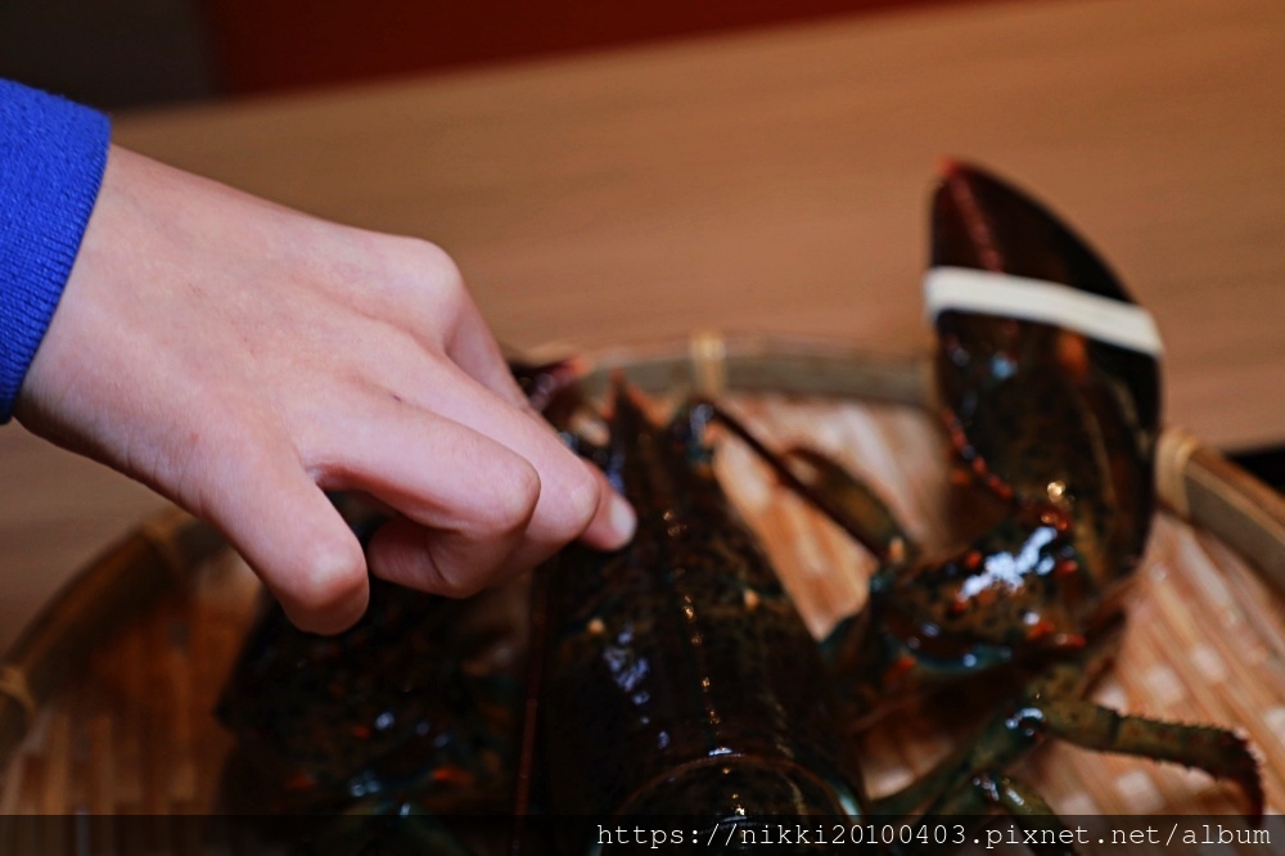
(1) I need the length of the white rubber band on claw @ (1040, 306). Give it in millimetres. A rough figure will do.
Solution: 58
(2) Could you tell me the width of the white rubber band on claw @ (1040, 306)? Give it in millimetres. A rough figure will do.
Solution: 9
